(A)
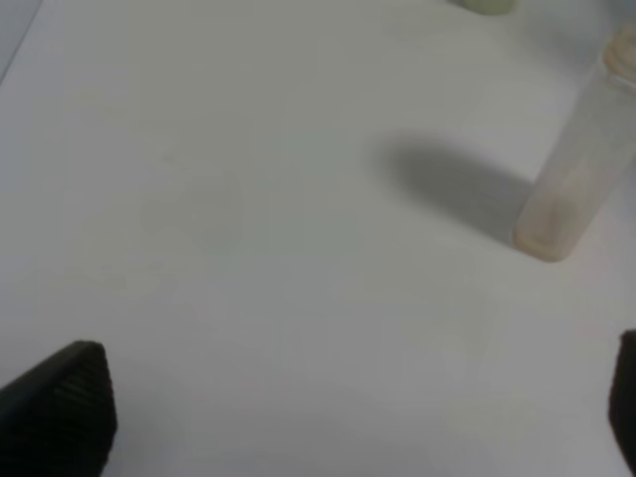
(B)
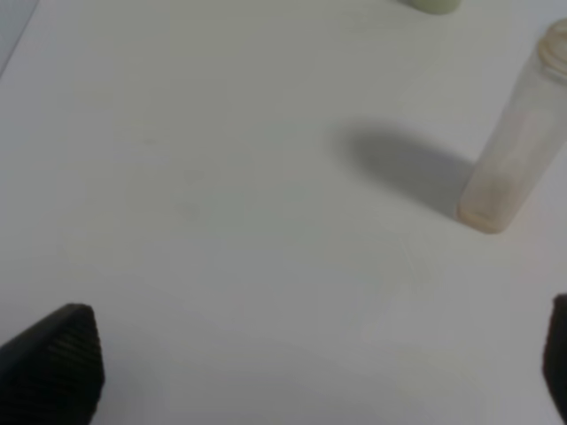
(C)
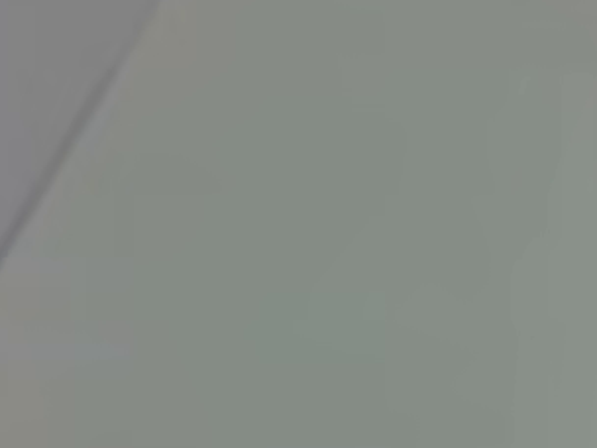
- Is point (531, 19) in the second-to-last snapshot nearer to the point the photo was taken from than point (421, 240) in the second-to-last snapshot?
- no
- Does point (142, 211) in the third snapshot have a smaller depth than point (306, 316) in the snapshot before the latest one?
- no
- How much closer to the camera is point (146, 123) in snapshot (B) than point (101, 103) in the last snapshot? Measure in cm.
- 17.6 cm
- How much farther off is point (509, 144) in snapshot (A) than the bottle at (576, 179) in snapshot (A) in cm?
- ~11.8 cm
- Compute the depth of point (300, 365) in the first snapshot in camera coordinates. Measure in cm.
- ~35.0 cm
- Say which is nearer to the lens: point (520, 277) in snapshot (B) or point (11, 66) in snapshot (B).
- point (520, 277) in snapshot (B)
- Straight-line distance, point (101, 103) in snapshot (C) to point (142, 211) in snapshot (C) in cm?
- ~9.2 cm
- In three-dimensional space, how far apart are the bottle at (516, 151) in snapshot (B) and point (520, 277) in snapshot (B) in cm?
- ~9.7 cm
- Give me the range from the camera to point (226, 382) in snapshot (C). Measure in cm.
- ~47.4 cm
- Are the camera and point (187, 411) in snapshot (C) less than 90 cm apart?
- yes
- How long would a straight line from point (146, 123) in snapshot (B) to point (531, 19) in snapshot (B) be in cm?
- ~41.0 cm
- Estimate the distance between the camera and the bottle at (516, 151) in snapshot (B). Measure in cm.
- ~34.1 cm
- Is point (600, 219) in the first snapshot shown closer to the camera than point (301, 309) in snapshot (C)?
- yes
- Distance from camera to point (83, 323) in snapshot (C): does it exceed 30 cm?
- yes
